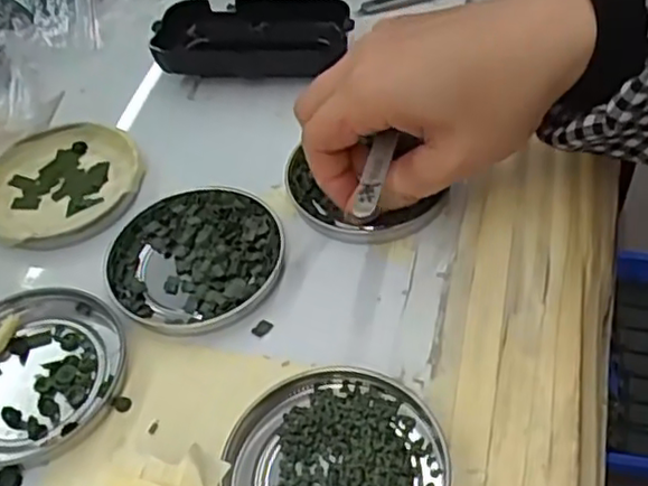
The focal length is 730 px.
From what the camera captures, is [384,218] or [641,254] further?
[641,254]

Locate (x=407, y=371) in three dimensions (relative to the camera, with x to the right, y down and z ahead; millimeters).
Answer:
(33, 51, 290)

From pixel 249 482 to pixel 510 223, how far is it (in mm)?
157

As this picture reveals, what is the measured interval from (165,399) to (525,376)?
0.143 m

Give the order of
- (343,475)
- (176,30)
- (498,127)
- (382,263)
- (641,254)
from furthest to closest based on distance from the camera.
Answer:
(641,254), (176,30), (382,263), (498,127), (343,475)

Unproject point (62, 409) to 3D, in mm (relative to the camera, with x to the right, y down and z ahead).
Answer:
(-104, 66, 295)

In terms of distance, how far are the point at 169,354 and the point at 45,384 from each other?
50 mm

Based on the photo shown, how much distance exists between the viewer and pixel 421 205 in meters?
0.325

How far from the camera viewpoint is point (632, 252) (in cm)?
119.5

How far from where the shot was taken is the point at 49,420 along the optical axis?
293 millimetres

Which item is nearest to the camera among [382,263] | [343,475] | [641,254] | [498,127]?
[343,475]

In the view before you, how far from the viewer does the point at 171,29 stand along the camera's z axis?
1.435ft

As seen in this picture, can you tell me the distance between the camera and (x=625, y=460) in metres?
0.968

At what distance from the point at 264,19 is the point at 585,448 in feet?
0.973

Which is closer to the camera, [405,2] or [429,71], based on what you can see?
[429,71]

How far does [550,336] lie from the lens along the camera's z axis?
29.1cm

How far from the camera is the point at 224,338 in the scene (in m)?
0.309

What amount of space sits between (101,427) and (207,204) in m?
0.113

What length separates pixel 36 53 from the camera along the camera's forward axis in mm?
447

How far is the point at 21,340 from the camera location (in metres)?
0.317

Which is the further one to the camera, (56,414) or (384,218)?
(384,218)

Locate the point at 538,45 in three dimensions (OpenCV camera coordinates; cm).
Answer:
(8.1, -7.5, 27.4)

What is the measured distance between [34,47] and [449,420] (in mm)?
337
